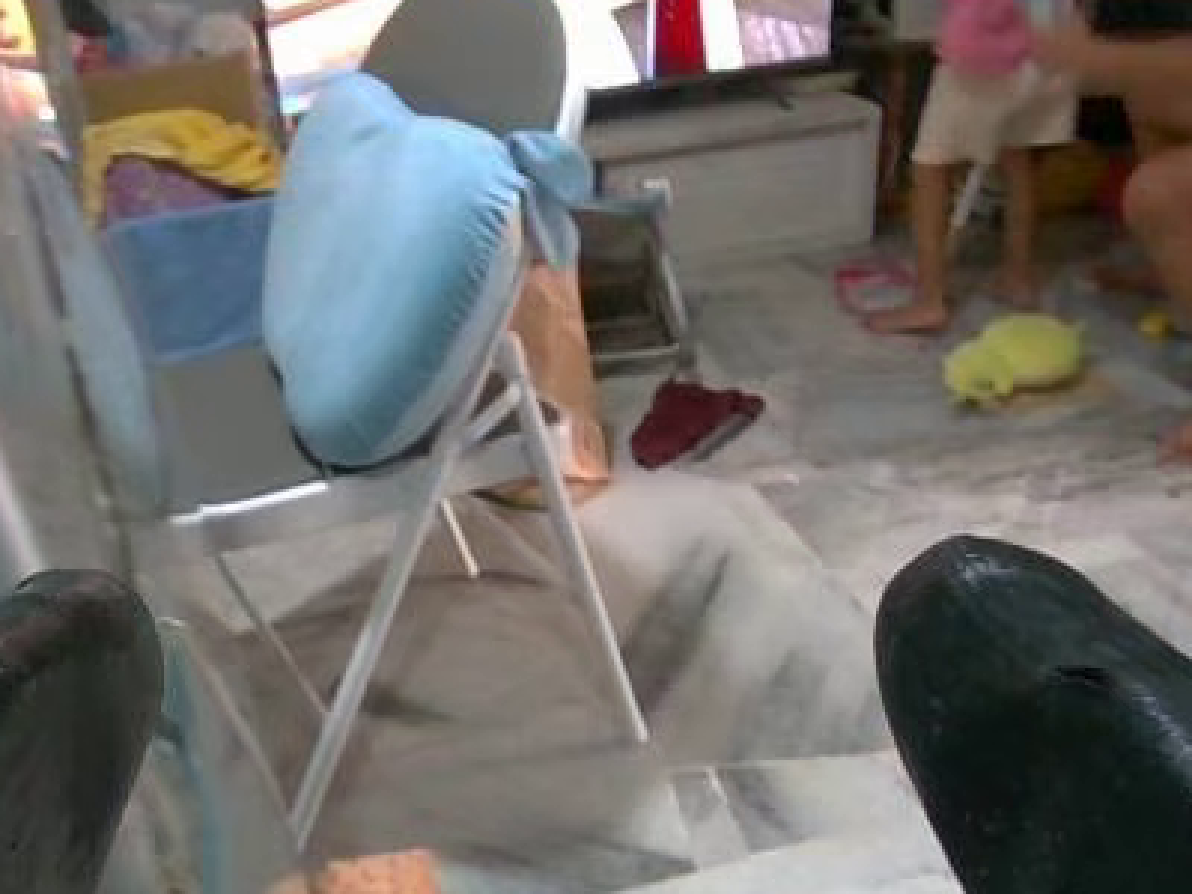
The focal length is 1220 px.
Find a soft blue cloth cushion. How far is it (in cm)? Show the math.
Position in the image: (397, 204)
Edge pixels: (313, 455), (439, 120)
Size in pixels = √((439 − 313)² + (455 − 120)²) = 358 px
Actual size ≈ 29.1 cm
Depth = focal length × actual size / size in pixels = 1220 × 29.1 / 358 = 99.2 cm
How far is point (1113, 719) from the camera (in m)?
0.071
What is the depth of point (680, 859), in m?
1.170
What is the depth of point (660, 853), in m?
1.177
